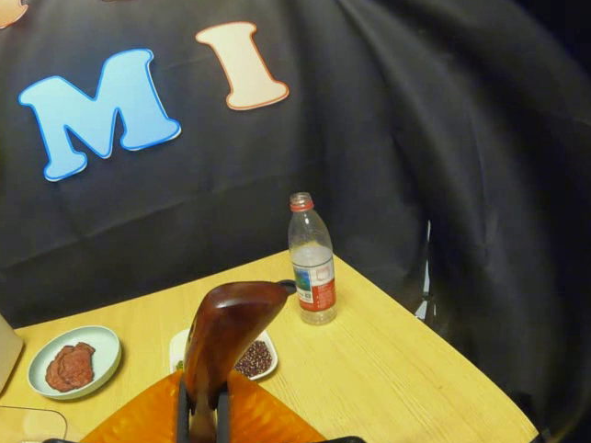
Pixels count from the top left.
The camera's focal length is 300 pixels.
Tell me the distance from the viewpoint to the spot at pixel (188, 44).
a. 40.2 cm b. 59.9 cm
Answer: b.
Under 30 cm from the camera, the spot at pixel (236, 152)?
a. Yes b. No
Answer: b.
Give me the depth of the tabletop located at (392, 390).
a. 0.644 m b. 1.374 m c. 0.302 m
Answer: c.
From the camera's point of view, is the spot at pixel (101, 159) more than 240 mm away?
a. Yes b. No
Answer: a.
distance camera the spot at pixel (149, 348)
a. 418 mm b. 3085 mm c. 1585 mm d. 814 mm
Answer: a.
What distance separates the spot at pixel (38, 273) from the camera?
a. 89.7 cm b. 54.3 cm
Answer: b.
